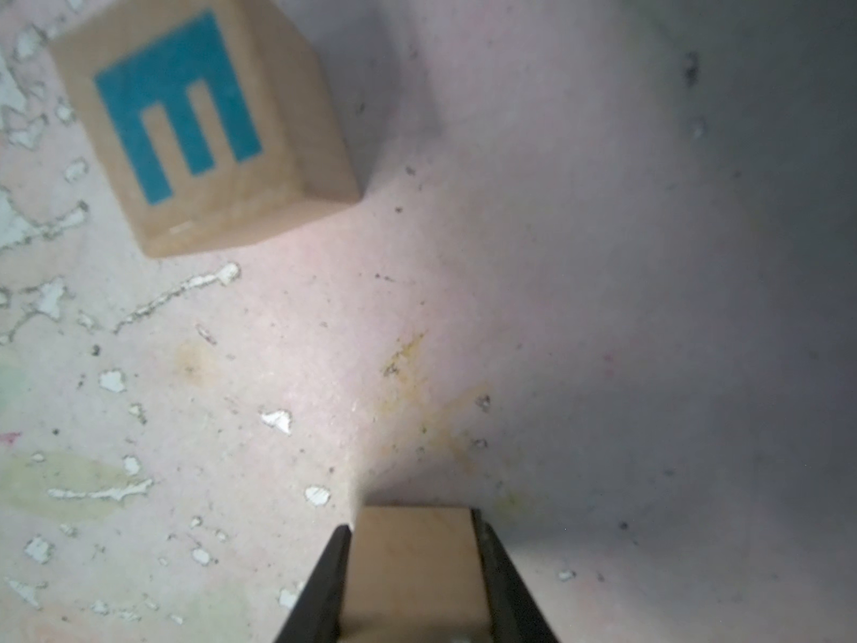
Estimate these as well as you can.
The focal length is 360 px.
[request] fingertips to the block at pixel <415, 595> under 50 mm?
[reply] Yes.
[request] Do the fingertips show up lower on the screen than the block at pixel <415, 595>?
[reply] No.
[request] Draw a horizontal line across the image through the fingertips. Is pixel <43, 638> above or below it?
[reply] Below.
